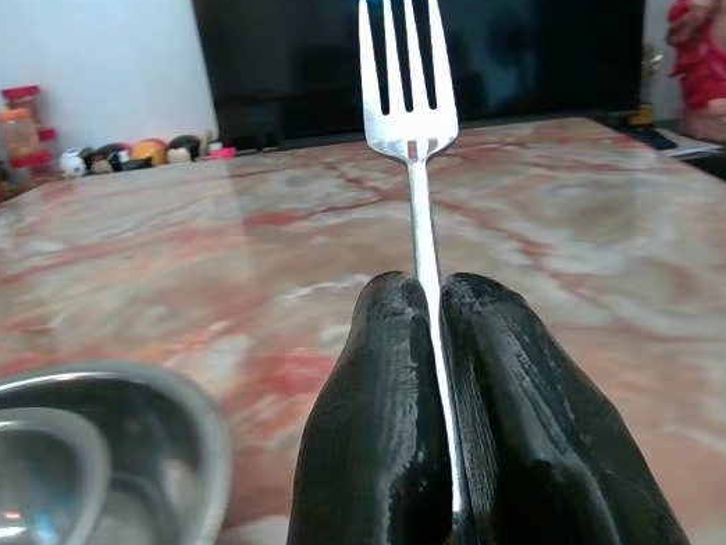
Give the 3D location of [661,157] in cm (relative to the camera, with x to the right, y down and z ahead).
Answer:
(32.0, -12.3, 59.2)

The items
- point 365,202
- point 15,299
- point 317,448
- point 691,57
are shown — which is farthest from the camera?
point 691,57

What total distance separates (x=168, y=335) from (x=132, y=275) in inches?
5.23

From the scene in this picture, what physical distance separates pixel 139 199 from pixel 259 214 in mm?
231

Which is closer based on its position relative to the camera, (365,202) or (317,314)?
(317,314)

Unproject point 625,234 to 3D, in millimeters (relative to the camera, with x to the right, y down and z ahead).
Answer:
(194, -28, 412)

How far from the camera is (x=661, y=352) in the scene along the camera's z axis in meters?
0.275

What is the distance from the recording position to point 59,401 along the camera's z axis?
9.08 inches

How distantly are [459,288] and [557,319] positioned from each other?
249mm

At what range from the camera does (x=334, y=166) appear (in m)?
0.751

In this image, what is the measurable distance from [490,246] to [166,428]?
0.287 metres

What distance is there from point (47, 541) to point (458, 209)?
16.07 inches

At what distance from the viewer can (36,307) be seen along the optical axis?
1.433 ft

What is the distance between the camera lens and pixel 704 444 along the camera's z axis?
0.218m

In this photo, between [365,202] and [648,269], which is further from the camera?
[365,202]

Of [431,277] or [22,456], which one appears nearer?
[431,277]

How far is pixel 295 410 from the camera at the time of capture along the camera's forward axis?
10.74 inches

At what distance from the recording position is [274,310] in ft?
1.226

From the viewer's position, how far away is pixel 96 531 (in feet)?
0.535

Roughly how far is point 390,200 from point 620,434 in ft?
1.685

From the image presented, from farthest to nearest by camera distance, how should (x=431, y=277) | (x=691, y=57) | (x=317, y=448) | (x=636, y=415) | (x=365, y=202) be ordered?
(x=691, y=57) → (x=365, y=202) → (x=636, y=415) → (x=431, y=277) → (x=317, y=448)

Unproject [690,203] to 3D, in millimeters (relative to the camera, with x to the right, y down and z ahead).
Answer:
(270, -57, 455)

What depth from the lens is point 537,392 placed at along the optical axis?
0.212ft
